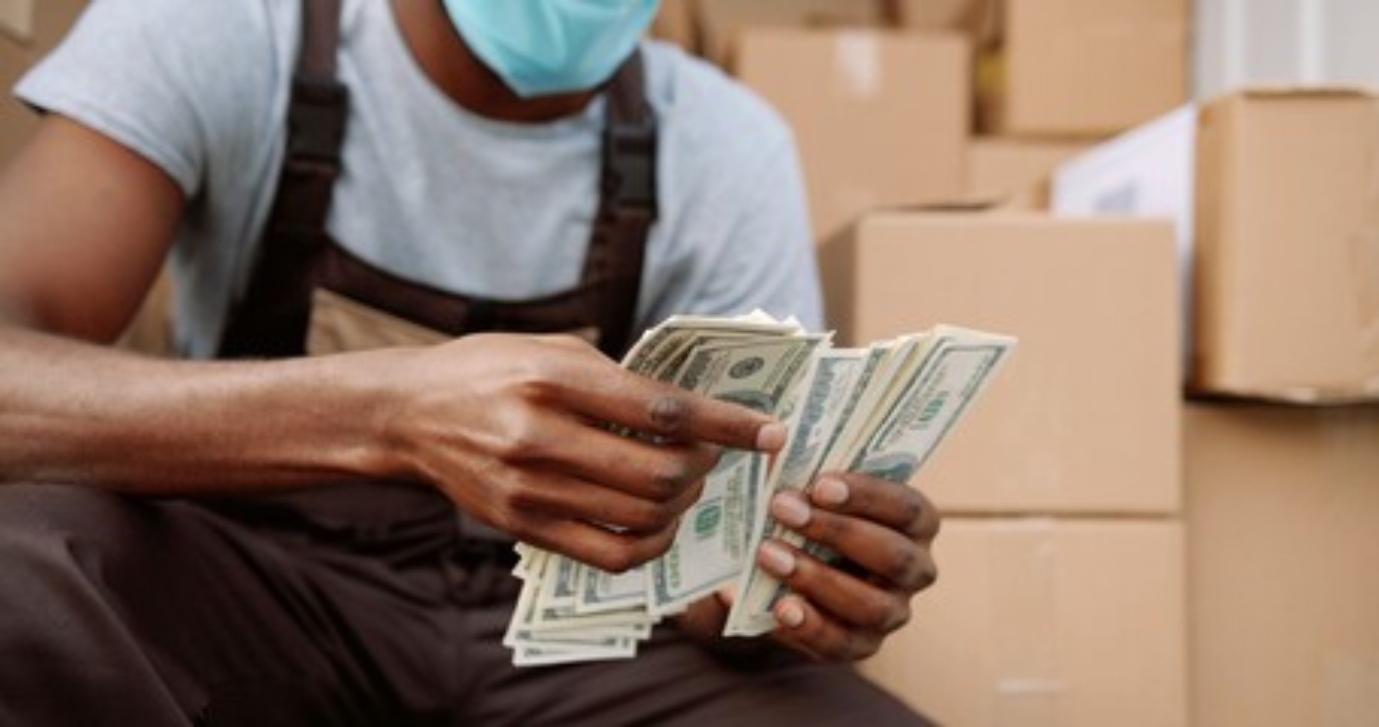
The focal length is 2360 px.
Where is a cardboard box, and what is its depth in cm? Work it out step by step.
Pixel: (1059, 361)
Opposite edges: (868, 216), (1180, 495)
Size in the image = sqrt((1180 - 868)^2 + (495 - 216)^2) = 419 px
Real size ≈ 32.8 cm
Distance = focal length * real size / size in the image = 2360 * 32.8 / 419 = 184.7 cm
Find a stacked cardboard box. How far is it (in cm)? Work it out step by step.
Pixel: (865, 113)
Opposite edges: (741, 37), (965, 180)
Size in the image = sqrt((965 - 741)^2 + (180 - 37)^2) = 266 px
Real size ≈ 27.5 cm
Distance = focal length * real size / size in the image = 2360 * 27.5 / 266 = 244.0 cm
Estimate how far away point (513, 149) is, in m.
1.749
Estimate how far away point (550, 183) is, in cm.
175.3
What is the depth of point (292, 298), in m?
1.687
